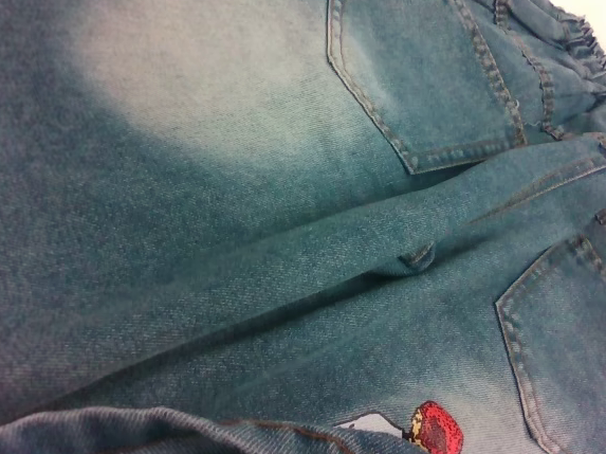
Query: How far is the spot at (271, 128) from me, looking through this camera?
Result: Around 11 inches.
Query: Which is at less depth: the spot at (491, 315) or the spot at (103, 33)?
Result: The spot at (103, 33).
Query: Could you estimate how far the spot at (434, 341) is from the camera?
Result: Around 11 inches.
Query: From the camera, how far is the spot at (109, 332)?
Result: Around 8 inches.
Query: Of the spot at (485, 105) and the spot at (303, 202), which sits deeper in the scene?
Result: The spot at (485, 105).
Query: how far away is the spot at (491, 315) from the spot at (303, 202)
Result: Around 4 inches.
